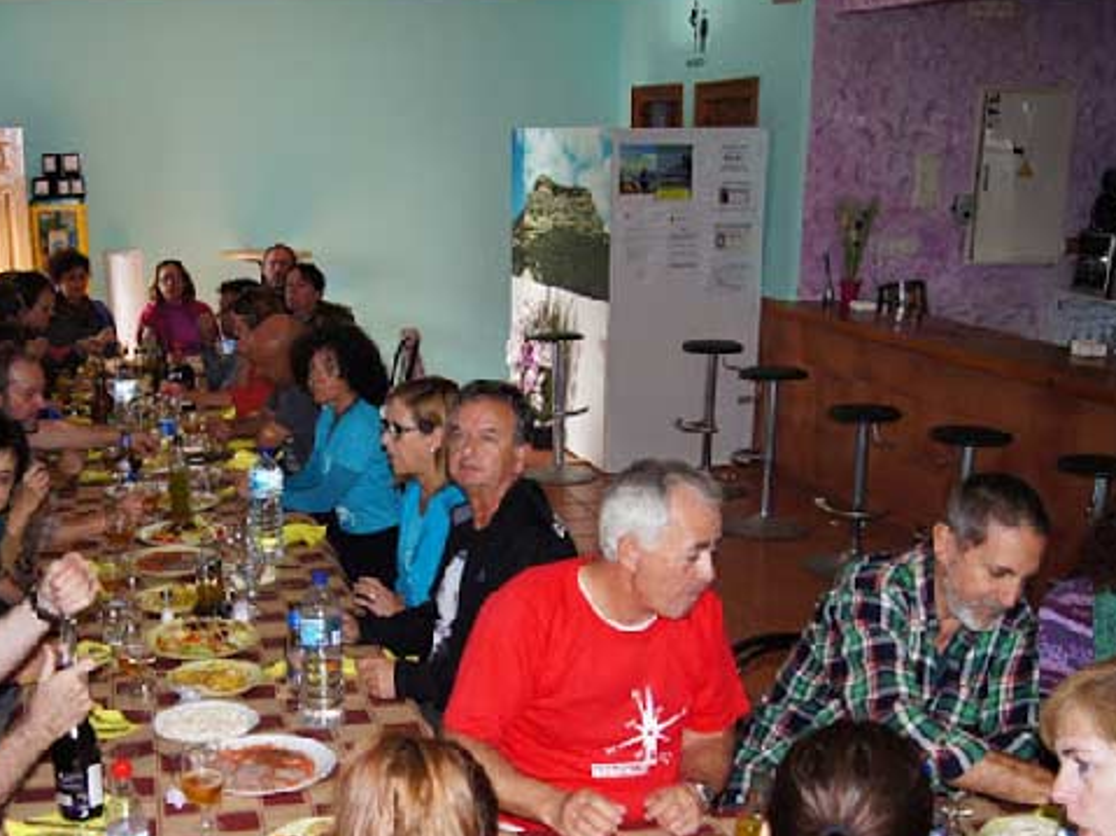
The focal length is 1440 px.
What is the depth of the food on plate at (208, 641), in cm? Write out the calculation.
Edge pixels: (145, 642), (257, 633)
Real span ≈ 28.7 cm
Span in pixels = √((257 − 145)² + (642 − 633)²) = 112 px
Depth = focal length × real span ÷ span in pixels = 1440 × 28.7 ÷ 112 = 369.0 cm
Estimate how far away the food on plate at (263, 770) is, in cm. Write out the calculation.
Edge pixels: (222, 774), (315, 765)
Real span ≈ 18.9 cm
Span in pixels = √((315 − 222)² + (774 − 765)²) = 93 px
Depth = focal length × real span ÷ span in pixels = 1440 × 18.9 ÷ 93 = 292.6 cm
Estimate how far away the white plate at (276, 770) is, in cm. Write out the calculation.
Edge pixels: (220, 774), (337, 758)
Real span ≈ 24.4 cm
Span in pixels = √((337 − 220)² + (774 − 758)²) = 118 px
Depth = focal length × real span ÷ span in pixels = 1440 × 24.4 ÷ 118 = 297.8 cm
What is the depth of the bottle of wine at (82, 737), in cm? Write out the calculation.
Edge pixels: (59, 622), (87, 821)
Real span ≈ 37.0 cm
Span in pixels = √((87 − 59)² + (821 − 622)²) = 201 px
Depth = focal length × real span ÷ span in pixels = 1440 × 37.0 ÷ 201 = 265.1 cm
